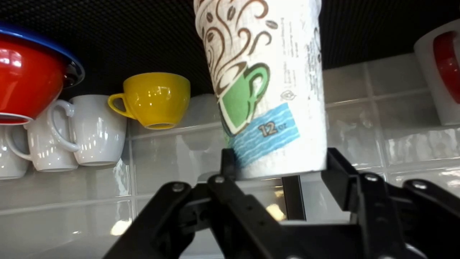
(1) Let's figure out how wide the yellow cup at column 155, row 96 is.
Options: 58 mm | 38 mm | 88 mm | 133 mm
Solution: 88 mm
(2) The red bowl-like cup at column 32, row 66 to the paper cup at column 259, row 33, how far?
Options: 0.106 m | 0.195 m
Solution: 0.195 m
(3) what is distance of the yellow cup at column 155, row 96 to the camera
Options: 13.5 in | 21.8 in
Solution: 13.5 in
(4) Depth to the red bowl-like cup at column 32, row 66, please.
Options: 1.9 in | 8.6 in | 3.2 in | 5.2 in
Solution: 8.6 in
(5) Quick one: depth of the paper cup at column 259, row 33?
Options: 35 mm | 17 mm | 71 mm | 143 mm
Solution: 143 mm
